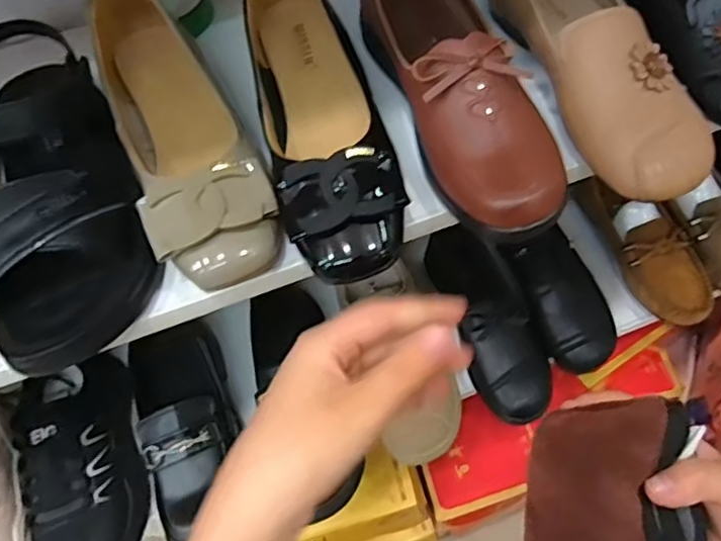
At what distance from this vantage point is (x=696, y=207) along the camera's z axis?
2.179ft

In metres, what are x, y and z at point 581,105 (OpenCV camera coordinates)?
(0.138, -0.102, 0.360)

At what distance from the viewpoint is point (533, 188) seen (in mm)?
333

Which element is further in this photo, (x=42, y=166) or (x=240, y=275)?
(x=42, y=166)

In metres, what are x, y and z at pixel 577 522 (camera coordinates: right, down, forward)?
(0.105, 0.120, 0.295)

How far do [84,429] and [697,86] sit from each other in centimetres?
60.3

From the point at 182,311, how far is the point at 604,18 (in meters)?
0.31

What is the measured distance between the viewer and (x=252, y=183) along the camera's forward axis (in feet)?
1.17

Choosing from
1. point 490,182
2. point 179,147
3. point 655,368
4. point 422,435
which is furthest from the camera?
point 655,368

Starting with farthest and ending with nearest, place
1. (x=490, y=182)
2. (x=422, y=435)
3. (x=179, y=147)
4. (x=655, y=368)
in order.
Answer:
(x=655, y=368) > (x=422, y=435) > (x=179, y=147) > (x=490, y=182)

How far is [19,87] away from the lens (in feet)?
1.48

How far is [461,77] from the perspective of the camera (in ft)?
1.12

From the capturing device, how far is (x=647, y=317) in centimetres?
66.3

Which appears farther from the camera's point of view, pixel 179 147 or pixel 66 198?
pixel 179 147

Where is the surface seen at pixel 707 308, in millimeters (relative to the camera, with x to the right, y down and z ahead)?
(374, 41, 628)

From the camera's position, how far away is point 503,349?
626 mm

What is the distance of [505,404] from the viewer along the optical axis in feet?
2.02

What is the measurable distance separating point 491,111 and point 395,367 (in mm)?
166

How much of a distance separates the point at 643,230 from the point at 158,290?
0.51 metres

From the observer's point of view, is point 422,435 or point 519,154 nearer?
point 519,154

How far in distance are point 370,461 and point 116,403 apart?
26.4 cm

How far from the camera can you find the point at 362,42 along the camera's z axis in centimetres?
46.9

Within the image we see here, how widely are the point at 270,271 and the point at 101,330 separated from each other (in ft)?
0.31
